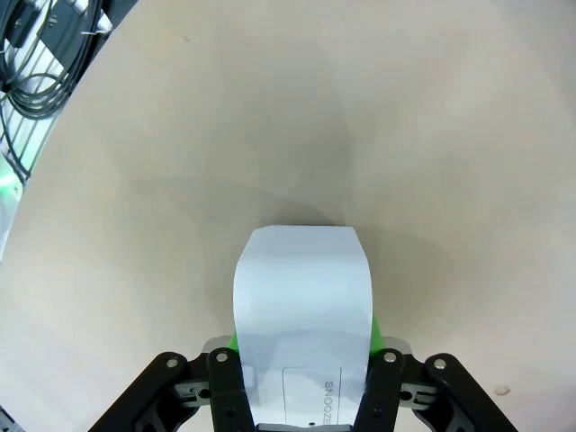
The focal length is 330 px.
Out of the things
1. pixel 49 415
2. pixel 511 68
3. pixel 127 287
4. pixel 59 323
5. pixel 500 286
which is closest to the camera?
pixel 511 68

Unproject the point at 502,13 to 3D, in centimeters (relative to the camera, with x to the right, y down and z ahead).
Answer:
(11.8, -11.5, 12.4)

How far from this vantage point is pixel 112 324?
206 millimetres

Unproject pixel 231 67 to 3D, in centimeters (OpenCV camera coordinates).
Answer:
(-2.9, -7.9, 15.2)

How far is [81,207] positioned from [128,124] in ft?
0.217

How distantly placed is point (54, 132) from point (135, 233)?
0.304ft

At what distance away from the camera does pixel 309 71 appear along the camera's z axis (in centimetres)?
14.9

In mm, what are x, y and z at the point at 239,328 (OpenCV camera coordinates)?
(-16, 34, 102)

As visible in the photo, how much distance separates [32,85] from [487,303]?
0.526m

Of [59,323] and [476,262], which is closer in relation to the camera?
[476,262]

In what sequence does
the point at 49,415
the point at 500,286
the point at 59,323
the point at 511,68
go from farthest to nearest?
the point at 49,415 > the point at 59,323 > the point at 500,286 > the point at 511,68

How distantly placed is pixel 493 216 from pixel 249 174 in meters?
0.135

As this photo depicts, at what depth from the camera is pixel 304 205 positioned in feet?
0.548

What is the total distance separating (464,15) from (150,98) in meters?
0.176

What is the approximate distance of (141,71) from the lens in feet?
0.515

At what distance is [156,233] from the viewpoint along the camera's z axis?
0.182 meters

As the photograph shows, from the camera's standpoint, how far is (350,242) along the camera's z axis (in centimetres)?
11.9

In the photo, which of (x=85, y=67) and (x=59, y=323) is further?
(x=85, y=67)

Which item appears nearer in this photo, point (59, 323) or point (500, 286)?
point (500, 286)

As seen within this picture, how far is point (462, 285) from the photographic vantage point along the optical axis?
0.168 meters

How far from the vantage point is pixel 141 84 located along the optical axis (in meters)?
0.159

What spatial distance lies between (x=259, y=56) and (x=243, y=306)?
120mm

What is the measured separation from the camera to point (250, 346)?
0.102 m
